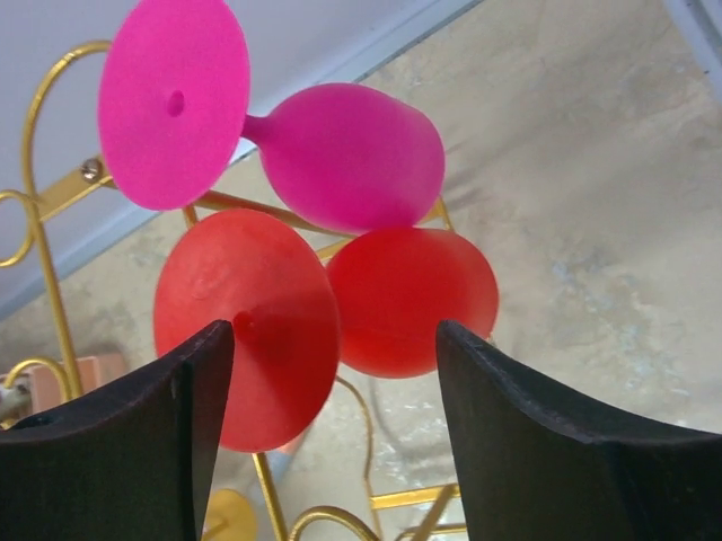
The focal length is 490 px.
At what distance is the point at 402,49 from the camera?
492 millimetres

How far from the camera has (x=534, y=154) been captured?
439 mm

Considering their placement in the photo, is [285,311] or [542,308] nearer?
[285,311]

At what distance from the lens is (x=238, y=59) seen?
14.9 cm

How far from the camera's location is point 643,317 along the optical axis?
0.402m

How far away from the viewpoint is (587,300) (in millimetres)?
419

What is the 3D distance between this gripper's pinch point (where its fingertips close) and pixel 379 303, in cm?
5.7

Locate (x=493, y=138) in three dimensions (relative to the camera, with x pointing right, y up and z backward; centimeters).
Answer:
(12.0, 12.1, -45.3)

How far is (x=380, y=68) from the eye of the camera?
0.501 meters

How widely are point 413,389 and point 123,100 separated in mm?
380

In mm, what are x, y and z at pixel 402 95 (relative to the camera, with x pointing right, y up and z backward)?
(40, 174, -491)

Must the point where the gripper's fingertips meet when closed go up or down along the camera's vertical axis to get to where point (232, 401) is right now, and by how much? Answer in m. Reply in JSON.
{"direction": "down", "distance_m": 0.023}

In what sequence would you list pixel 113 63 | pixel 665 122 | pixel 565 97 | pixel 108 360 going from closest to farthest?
pixel 113 63 < pixel 665 122 < pixel 565 97 < pixel 108 360

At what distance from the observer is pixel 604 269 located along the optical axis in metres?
0.414

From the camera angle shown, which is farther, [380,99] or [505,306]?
[505,306]

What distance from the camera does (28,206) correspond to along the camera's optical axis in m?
0.199

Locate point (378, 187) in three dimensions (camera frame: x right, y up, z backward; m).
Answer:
(0.008, 0.039, -0.234)

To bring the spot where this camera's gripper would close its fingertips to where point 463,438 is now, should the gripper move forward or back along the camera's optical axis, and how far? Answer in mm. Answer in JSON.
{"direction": "back", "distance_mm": 30}

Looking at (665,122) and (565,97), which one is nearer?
(665,122)

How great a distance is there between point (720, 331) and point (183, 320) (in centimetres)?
40.1

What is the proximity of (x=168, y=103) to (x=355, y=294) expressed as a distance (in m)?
0.100

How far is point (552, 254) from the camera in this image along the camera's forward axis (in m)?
0.431

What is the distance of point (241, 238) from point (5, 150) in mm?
416

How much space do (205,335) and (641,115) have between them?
41.3 centimetres

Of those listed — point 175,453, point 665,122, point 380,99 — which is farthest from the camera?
point 665,122

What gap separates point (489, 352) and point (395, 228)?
5.08 inches

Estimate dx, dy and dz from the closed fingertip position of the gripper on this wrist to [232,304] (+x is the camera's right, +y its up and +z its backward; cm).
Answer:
(-3.2, 0.7, -0.4)
